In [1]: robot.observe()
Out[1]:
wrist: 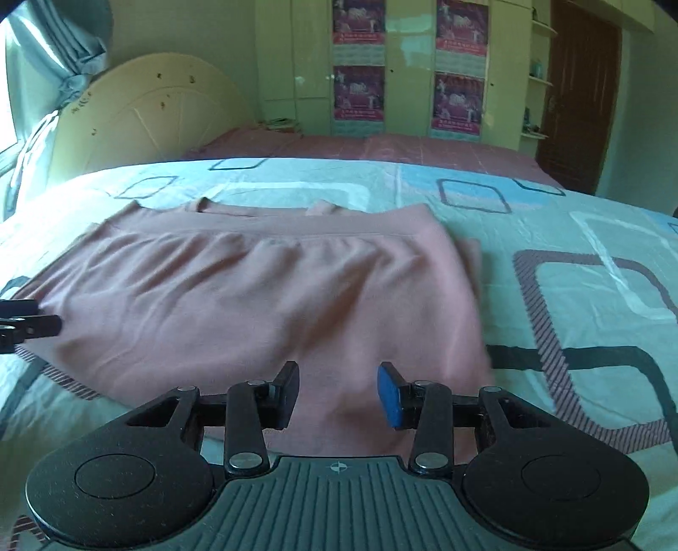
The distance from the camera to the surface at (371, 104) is 2.110 m.
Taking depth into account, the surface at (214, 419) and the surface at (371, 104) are 2.526 m apart.
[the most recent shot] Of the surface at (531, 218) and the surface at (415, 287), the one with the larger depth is the surface at (531, 218).
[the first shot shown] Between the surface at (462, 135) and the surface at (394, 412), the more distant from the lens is the surface at (462, 135).
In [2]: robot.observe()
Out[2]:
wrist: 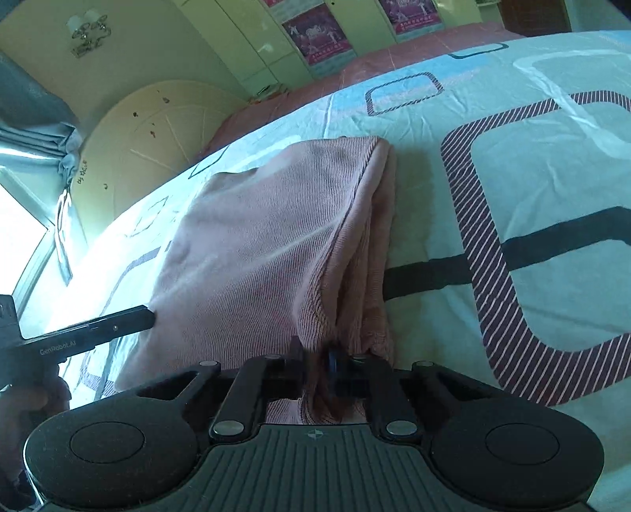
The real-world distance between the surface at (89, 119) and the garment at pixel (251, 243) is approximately 1.570 m.
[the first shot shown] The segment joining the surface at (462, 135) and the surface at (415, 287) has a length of 2.385 m.
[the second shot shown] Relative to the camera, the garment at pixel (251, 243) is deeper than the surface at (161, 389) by 0.142 m.
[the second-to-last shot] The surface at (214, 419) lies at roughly 0.085 m from the camera.
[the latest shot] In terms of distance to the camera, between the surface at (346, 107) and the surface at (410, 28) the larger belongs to the surface at (410, 28).
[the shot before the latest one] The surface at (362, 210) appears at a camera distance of 0.387 m.
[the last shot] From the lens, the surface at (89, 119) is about 1.019 m away.
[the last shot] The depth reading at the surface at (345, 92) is 0.428 m.
